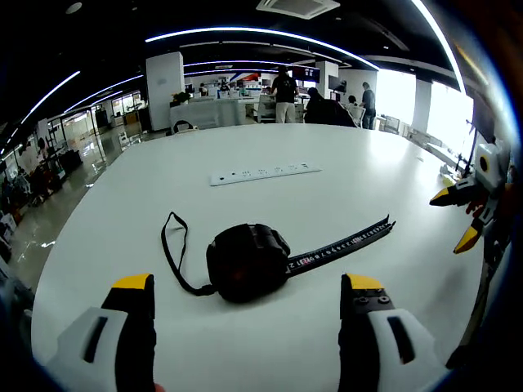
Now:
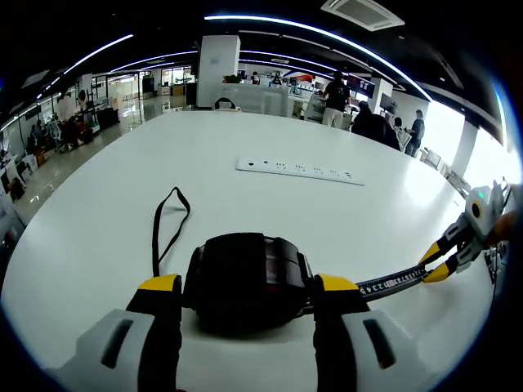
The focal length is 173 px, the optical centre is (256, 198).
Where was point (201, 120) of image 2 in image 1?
[165, 147]
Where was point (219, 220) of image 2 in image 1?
[212, 228]
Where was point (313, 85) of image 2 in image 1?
[260, 83]
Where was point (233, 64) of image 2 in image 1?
[179, 80]
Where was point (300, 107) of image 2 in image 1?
[251, 108]
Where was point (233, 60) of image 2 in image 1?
[179, 77]
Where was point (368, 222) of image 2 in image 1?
[329, 199]
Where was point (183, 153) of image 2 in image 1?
[162, 182]
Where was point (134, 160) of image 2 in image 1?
[121, 198]
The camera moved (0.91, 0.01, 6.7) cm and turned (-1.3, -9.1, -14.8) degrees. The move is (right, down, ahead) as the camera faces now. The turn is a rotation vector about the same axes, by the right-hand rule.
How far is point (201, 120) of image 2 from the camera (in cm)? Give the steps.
In image 1: (165, 147)
Lens distortion: too large to triangulate
Estimated depth ≈ 60.6 cm
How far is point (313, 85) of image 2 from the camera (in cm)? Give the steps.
In image 1: (260, 83)
Lens distortion: too large to triangulate
Estimated depth ≈ 465.9 cm
